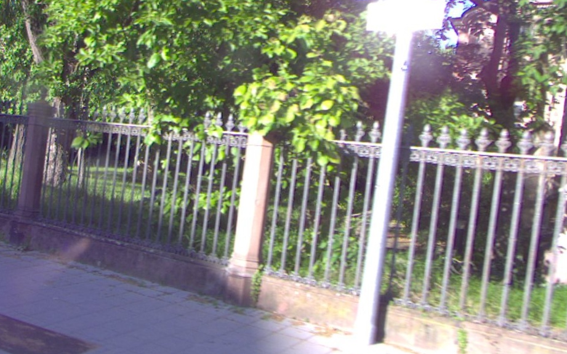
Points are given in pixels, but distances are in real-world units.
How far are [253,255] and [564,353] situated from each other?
2.93 m

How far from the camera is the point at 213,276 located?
6.90 metres

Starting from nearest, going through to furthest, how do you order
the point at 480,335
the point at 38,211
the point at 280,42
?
the point at 480,335, the point at 280,42, the point at 38,211

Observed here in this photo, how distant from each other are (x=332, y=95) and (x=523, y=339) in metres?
2.69

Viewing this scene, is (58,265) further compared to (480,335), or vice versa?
(58,265)

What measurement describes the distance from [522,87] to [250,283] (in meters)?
5.67

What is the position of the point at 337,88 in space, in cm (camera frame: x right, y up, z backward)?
(51, 85, -628)

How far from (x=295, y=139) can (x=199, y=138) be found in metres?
1.31

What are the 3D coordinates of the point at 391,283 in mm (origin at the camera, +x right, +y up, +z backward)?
(1028, -1011, -6265)

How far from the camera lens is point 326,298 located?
637cm

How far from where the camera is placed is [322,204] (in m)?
7.98

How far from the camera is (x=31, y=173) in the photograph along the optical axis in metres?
8.27

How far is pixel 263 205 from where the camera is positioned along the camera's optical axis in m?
6.74

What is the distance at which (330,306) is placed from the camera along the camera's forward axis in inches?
250

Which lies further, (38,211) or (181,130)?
(38,211)

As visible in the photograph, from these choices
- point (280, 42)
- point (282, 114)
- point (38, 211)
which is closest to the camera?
point (282, 114)

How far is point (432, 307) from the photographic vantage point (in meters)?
5.99

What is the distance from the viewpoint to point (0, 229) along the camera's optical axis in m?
8.55

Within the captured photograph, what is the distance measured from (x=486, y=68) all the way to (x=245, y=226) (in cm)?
552

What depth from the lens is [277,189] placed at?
715 centimetres

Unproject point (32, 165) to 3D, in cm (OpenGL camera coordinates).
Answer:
(-360, 16, -828)

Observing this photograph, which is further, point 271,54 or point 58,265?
point 58,265

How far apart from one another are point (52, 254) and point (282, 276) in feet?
11.2
